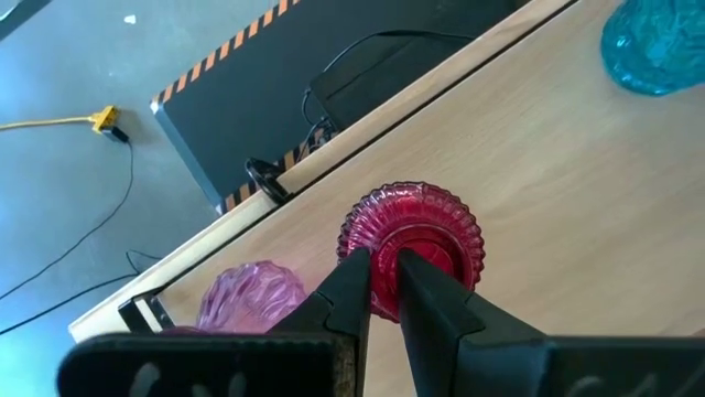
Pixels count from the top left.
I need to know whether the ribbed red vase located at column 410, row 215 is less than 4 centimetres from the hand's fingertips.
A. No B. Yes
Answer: B.
